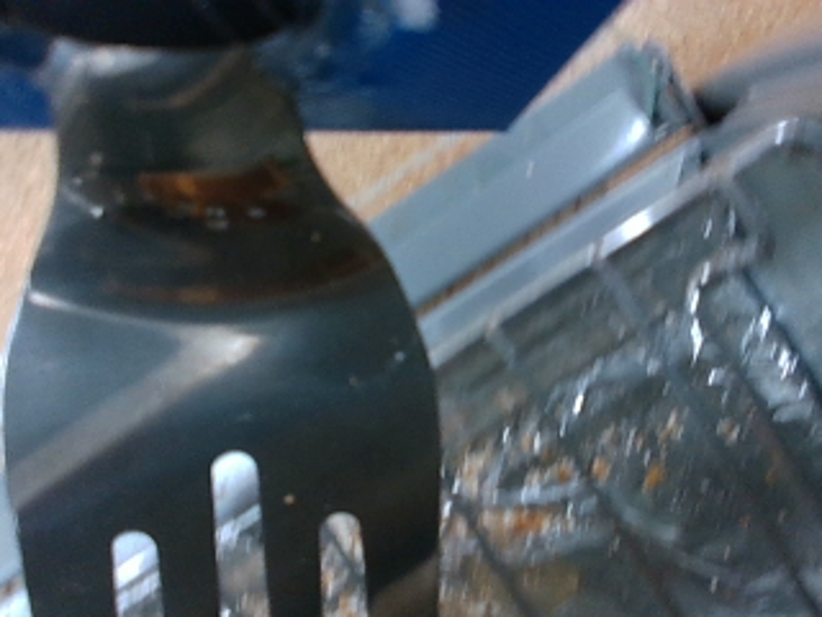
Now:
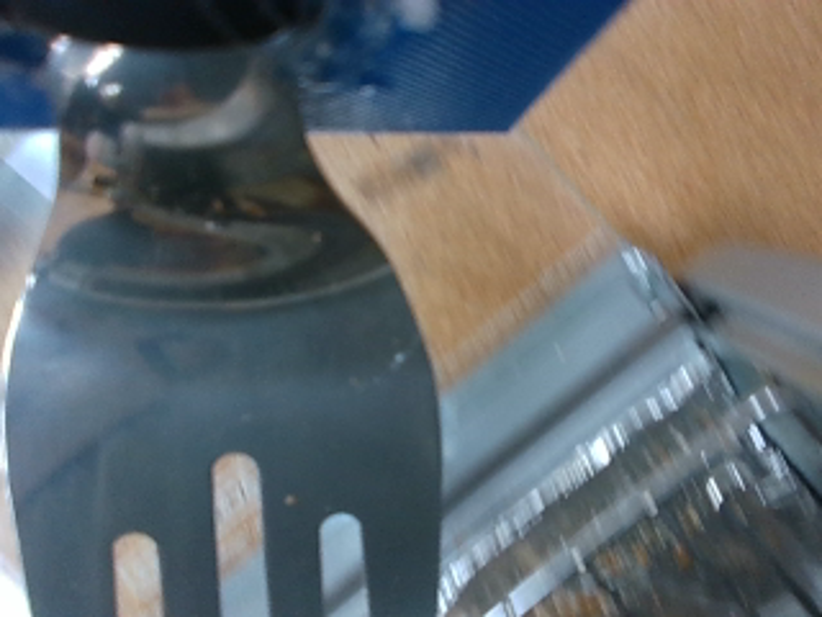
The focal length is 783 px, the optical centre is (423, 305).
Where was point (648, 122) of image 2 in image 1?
out of view
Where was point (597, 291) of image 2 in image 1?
[584, 104]
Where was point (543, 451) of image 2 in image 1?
[485, 280]
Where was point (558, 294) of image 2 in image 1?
[537, 106]
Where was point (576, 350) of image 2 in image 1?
[548, 172]
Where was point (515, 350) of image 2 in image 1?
[472, 166]
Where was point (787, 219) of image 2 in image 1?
out of view
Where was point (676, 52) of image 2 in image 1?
out of view
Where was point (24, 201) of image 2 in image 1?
out of view
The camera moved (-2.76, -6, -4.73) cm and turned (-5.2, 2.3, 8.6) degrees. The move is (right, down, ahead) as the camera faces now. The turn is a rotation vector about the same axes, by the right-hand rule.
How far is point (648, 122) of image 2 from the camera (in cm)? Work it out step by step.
Same point in image 1: out of view, so can't triangulate
Depth by eye: about 27.8 cm
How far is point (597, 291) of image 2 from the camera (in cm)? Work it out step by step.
Same point in image 1: (584, 104)
Lens distortion: small
Corrected for the turn = (584, 104) rotated by (5.2, -2.3, -8.6) degrees = (518, 8)
Parallax in y = 8 - 291 = -283 px
Pixels from centre = 8 - 305 = -297 px
Depth = (focal length * move down - pixels from centre * move ahead) / parallax = (783 * (-6) - (-297) * (-4.73)) / (-283) = (-4698 - 1404.81) / (-283) = -6102.81 / (-283) = 21.6 cm
